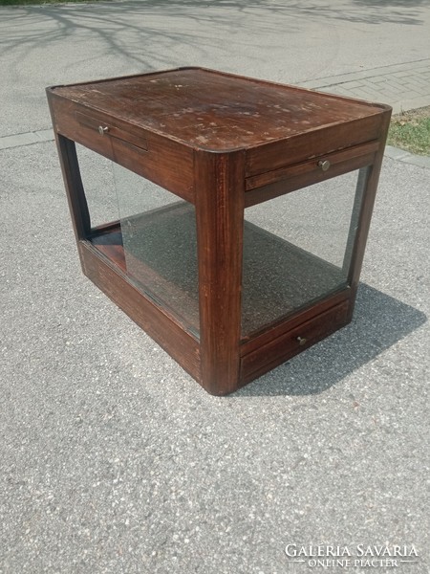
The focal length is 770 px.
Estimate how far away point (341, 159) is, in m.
1.667
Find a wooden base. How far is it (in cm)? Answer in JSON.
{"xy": [173, 296], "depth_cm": 187.5}
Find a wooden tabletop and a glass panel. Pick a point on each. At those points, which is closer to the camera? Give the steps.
Wooden tabletop: at (217, 108), depth ≈ 174.2 cm
Glass panel: at (160, 246), depth ≈ 197.8 cm
Depths: 174.2 < 197.8
Closer: wooden tabletop
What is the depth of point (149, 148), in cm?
161.4
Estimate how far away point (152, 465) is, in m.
1.637
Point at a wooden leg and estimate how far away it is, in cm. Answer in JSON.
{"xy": [220, 266], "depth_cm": 158.2}
